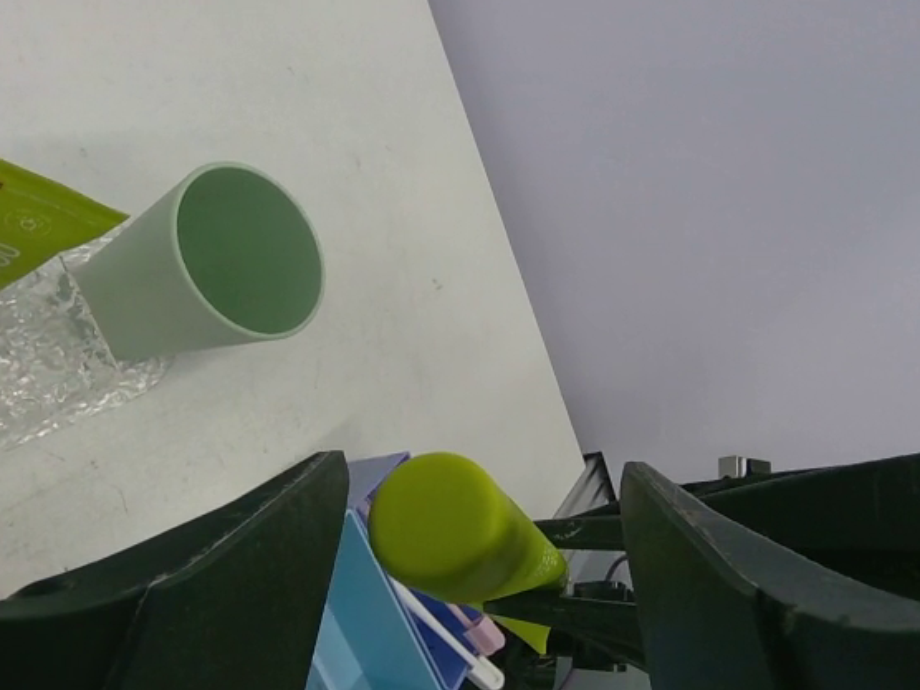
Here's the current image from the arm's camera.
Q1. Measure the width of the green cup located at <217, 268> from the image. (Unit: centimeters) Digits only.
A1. 7.2

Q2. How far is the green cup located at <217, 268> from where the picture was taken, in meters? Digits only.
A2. 0.378

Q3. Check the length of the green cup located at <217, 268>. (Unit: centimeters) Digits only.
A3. 12.3

